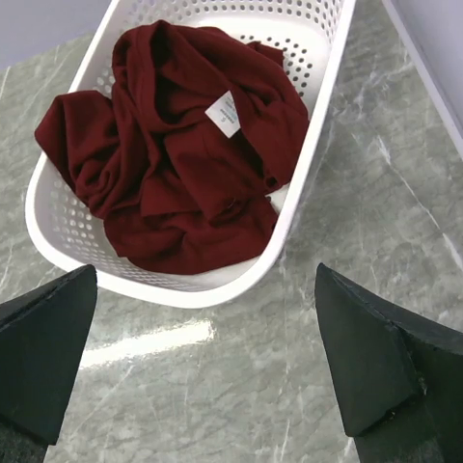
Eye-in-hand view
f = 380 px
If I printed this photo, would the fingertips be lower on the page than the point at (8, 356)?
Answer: No.
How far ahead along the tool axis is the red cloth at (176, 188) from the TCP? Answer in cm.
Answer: 17.0 centimetres.
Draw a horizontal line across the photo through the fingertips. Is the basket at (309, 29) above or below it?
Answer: Above.
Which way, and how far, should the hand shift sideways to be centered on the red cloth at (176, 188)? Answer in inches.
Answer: 1.3 inches to the left.
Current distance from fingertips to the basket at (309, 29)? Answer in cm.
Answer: 37.0 centimetres.
